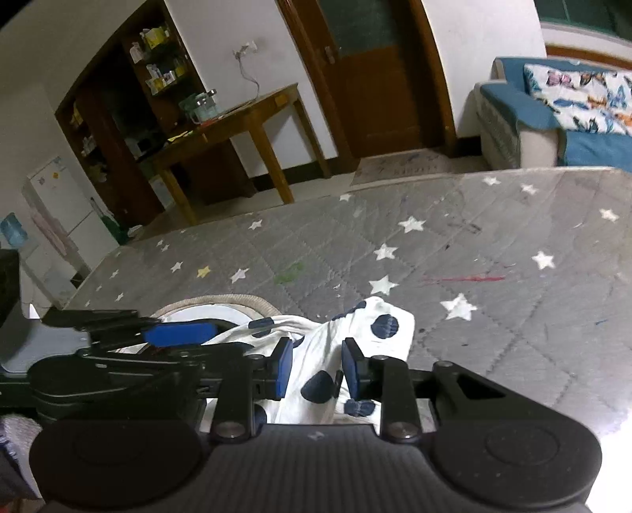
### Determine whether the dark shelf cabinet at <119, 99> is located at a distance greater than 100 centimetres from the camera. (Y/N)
Y

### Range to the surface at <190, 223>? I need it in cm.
176.2 centimetres

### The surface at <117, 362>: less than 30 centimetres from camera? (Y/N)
Y

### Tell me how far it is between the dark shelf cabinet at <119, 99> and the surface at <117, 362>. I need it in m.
3.816 metres

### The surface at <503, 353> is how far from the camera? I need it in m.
0.165 metres

